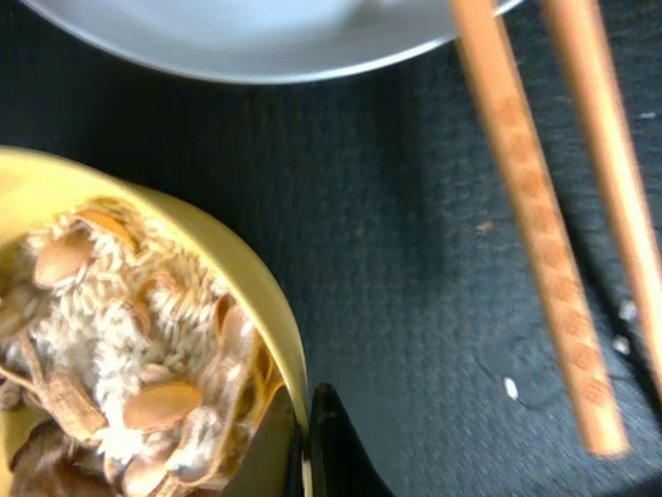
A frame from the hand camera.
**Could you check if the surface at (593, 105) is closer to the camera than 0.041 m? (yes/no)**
No

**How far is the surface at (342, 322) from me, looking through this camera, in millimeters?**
132 mm, roughly.

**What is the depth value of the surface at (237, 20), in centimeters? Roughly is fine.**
11 cm, roughly.

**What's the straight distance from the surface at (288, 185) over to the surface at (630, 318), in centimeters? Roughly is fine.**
Estimated: 10 cm.

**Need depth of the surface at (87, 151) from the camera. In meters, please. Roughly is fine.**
Its depth is about 0.13 m.

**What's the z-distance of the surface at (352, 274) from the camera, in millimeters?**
Its depth is about 129 mm.

